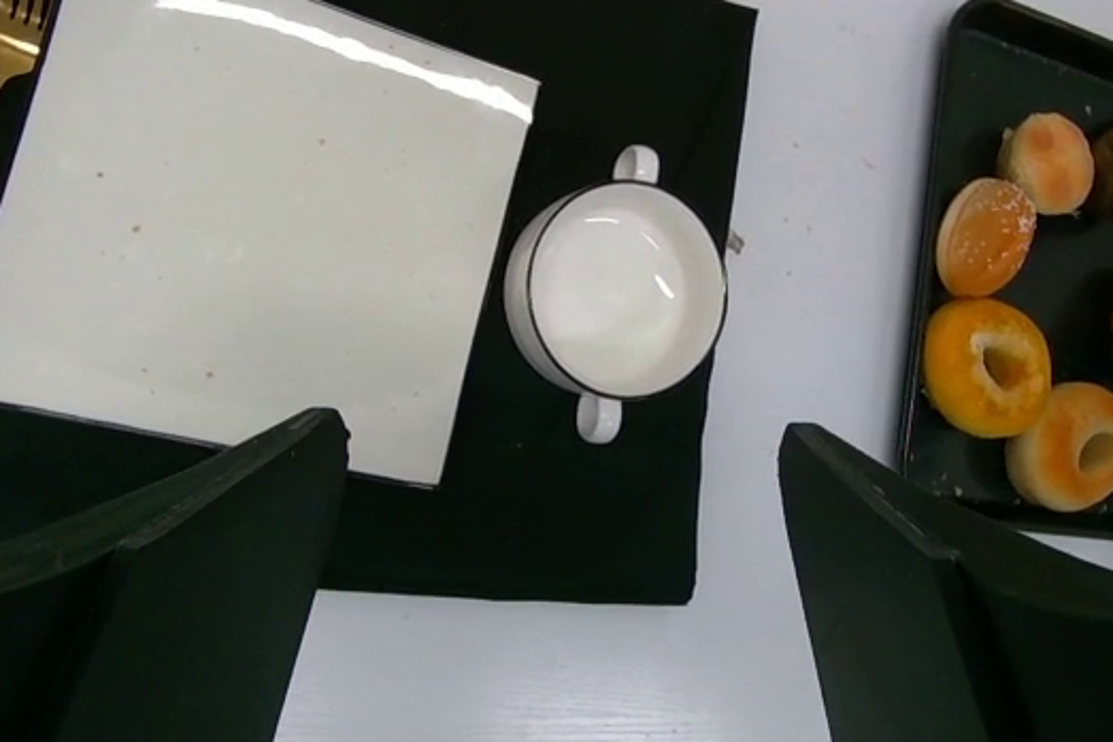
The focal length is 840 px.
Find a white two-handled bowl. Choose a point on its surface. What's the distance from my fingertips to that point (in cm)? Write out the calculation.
Where the fingertips would meet: pixel (557, 433), depth ~ 14.9 cm
White two-handled bowl: pixel (618, 290), depth ~ 44.0 cm
Ahead = object depth - fingertip depth = 44.0 - 14.9 = 29.1 cm
Right of the fingertips ~ 2.0 cm
Down from the fingertips ~ -4.3 cm
Total distance = sqrt(ahead**2 + right**2 + down**2) = sqrt(29.1**2 + 2.0**2 + (-4.3)**2) = 29.5 cm
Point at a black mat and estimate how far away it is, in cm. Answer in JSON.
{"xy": [613, 56], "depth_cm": 45.6}
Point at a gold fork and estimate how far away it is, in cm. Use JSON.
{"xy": [7, 35], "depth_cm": 35.5}
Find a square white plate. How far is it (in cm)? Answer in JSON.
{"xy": [230, 194], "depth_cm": 38.4}
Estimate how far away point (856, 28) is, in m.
0.53
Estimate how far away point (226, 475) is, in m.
0.11
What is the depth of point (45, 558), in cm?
7.8
